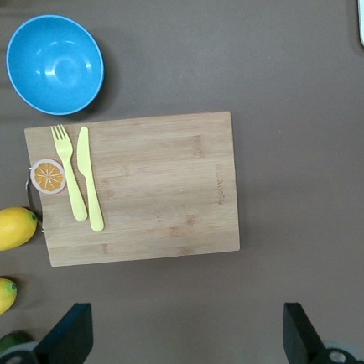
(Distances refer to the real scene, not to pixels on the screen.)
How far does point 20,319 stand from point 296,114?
2.000ft

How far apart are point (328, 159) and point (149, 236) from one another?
33.0cm

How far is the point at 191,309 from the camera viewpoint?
1.949ft

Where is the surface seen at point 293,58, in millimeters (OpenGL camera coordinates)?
(178, 198, -507)

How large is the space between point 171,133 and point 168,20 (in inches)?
6.76

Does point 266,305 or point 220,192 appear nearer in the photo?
point 220,192

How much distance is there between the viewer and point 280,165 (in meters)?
0.539

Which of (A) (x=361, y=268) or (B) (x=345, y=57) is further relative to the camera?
(A) (x=361, y=268)

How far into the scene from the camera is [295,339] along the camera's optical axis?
122 millimetres

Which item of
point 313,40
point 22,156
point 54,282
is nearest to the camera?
point 313,40

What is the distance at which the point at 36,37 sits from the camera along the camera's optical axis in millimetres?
486

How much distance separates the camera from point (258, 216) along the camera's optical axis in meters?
0.557

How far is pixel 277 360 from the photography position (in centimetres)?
60.7

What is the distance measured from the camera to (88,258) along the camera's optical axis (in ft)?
1.867

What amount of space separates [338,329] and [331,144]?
0.353 metres

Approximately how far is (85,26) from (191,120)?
0.216m

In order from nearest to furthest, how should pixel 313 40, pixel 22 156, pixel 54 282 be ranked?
pixel 313 40
pixel 22 156
pixel 54 282

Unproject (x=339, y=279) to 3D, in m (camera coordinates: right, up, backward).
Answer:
(0.290, -0.180, -0.572)

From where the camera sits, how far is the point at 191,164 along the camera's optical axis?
1.746ft

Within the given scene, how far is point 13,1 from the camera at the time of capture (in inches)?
20.18

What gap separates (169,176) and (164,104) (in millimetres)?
116

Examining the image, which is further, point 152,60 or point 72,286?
point 72,286

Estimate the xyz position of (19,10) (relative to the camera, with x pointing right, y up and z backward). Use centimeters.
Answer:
(-24.4, 26.0, -51.4)
